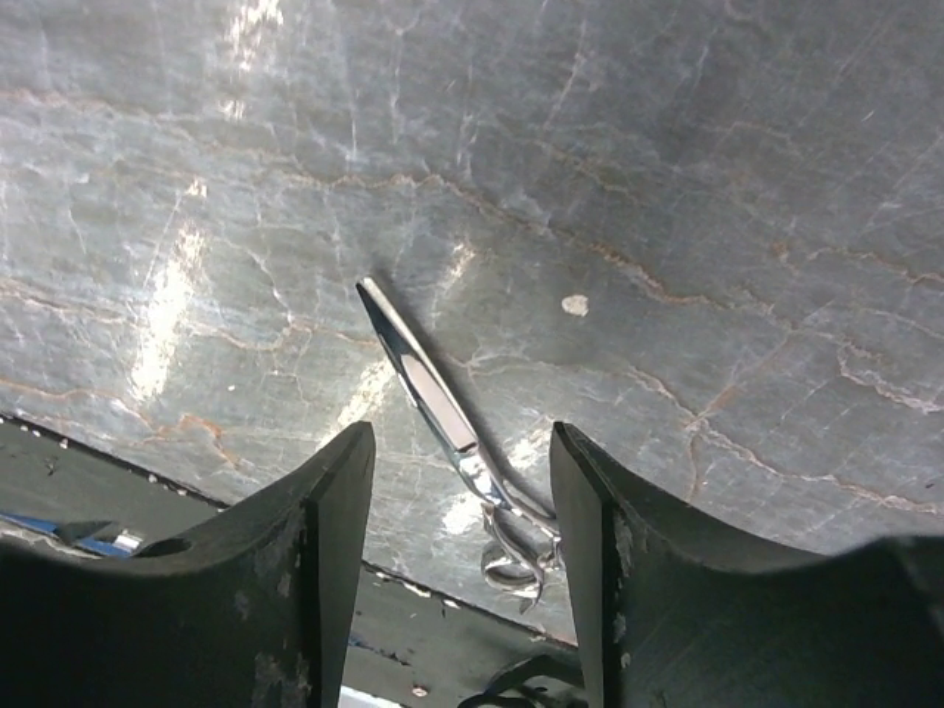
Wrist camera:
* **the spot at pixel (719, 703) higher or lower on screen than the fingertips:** lower
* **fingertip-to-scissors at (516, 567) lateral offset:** right by 21 mm
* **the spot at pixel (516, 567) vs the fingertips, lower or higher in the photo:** lower
